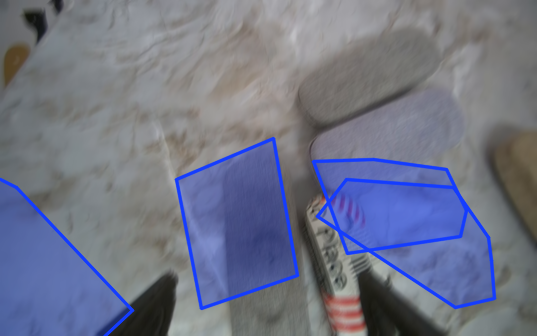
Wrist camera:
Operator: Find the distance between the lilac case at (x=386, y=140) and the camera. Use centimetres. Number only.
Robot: 17.0
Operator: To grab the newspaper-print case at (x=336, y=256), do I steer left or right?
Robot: right
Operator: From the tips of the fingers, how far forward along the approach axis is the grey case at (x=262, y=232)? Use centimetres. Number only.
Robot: 5.1
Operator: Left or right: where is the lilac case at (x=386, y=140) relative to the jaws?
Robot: right
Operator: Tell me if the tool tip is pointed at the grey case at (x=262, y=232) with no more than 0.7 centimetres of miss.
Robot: no
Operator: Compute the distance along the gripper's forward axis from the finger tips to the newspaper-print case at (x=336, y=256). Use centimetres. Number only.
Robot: 4.0
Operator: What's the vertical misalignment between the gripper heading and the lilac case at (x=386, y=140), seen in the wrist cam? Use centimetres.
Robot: up: 3.8
